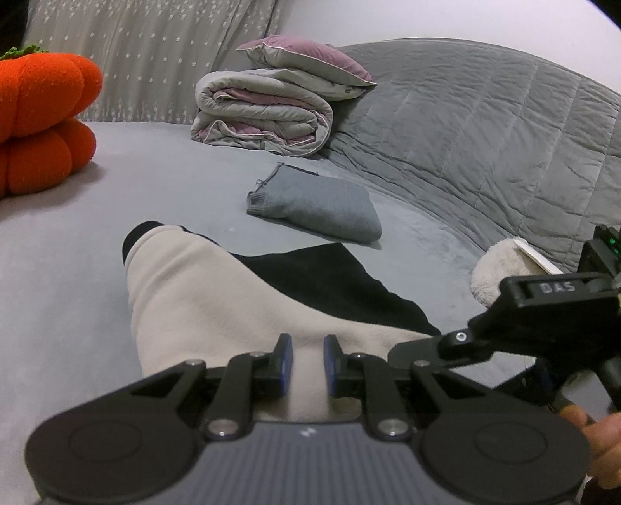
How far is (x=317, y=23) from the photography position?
146.2cm

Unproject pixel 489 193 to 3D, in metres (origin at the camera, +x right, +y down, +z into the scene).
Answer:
(0.451, -0.199, 0.602)

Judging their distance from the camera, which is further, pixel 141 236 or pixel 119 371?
pixel 141 236

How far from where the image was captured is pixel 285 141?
0.964m

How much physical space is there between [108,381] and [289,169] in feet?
1.503

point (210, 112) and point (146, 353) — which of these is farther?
point (210, 112)

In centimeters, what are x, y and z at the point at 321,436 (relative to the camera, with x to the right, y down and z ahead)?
(0.3, 3.6, 5.7)

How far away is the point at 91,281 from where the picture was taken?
7.73 inches

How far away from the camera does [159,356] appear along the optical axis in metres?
0.126

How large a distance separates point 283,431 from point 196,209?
1.225 ft

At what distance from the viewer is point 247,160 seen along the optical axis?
74.6 cm

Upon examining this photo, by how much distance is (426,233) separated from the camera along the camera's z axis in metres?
0.574

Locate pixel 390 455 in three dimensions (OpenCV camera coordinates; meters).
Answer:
(0.017, 0.038, 0.050)

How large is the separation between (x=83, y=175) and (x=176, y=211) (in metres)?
0.246

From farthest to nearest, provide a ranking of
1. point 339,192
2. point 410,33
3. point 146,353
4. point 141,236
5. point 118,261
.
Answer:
point 410,33
point 339,192
point 118,261
point 141,236
point 146,353

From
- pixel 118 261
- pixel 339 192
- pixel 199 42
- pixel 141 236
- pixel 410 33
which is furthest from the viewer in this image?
pixel 199 42

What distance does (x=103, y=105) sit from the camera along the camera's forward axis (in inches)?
58.35

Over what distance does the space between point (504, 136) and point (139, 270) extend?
0.825 metres

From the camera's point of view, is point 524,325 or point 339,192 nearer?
point 524,325

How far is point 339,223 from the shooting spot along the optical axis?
16.46 inches

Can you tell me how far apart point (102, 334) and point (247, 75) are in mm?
943

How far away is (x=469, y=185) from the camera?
0.650m

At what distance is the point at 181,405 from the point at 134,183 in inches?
18.04
